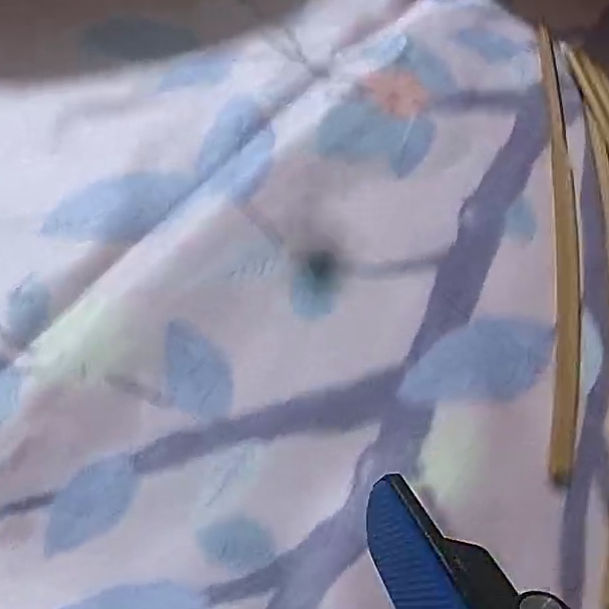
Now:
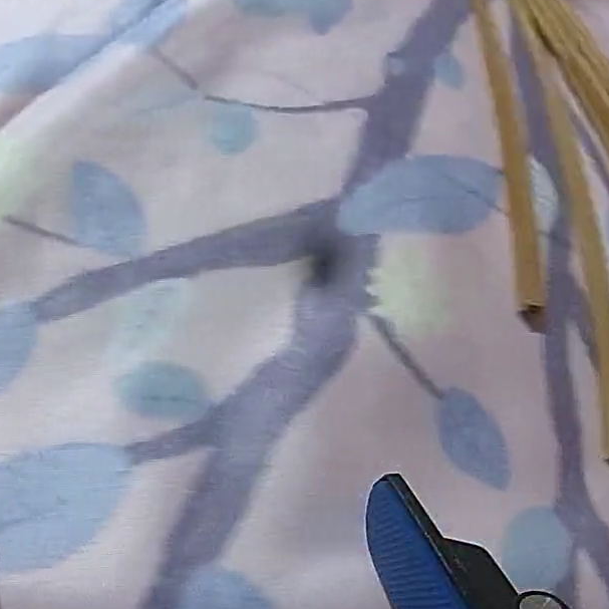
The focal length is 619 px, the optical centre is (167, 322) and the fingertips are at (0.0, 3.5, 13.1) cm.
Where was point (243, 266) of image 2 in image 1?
[313, 433]
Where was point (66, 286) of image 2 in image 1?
[160, 443]
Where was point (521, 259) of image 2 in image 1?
[558, 424]
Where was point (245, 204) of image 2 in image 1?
[320, 370]
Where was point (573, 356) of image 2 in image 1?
[590, 514]
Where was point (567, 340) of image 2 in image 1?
[587, 499]
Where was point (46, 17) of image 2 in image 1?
[137, 150]
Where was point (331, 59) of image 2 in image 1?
[408, 211]
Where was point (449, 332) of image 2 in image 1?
[483, 495]
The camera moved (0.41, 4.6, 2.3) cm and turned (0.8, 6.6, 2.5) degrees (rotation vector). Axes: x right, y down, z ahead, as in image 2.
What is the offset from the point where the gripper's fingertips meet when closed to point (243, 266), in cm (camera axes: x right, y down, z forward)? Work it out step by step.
Same point in image 1: (313, 433)
Lens distortion: small
Corrected for the turn = (313, 433) rotated by (-0.8, -6.6, -2.5) degrees = (244, 435)
Parallax in y = 435 - 266 = 169 px
Pixels from centre = 435 - 322 = 113 px
Depth = (focal length * move down - pixels from centre * move ahead) / parallax = (619 * 4.6 - 113 * 2.3) / 169 = (2847.4 - 259.9) / 169 = 2587.5 / 169 = 15.3 cm
Right of the camera = (x - centre x) * depth / focal length = (243 - 167) * 15.3 / 619 = 1.9 cm
Down from the camera = (y - centre y) * depth / focal length = (266 - 322) * 15.3 / 619 = -1.4 cm
From the fingertips = (right, down, depth) - fingertips = (1.9, -1.4, 15.3) - (0.0, 3.5, 13.1) = (1.9, -4.9, 2.2) cm
Is that point where the fingertips would close? no
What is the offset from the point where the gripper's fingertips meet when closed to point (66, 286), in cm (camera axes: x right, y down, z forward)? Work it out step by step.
Same point in image 1: (160, 443)
Lens distortion: small
Corrected for the turn = (160, 443) rotated by (-0.8, -6.6, -2.5) degrees = (94, 455)
Parallax in y = 455 - 286 = 169 px
Pixels from centre = 455 - 322 = 133 px
Depth = (focal length * move down - pixels from centre * move ahead) / parallax = (619 * 4.6 - 133 * 2.3) / 169 = (2847.4 - 305.9) / 169 = 2541.5 / 169 = 15.0 cm
Right of the camera = (x - centre x) * depth / focal length = (66 - 167) * 15.0 / 619 = -2.4 cm
Down from the camera = (y - centre y) * depth / focal length = (286 - 322) * 15.0 / 619 = -0.9 cm
From the fingertips = (right, down, depth) - fingertips = (-2.4, -0.9, 15.0) - (0.0, 3.5, 13.1) = (-2.4, -4.4, 1.9) cm
Is that point where the fingertips would close? no
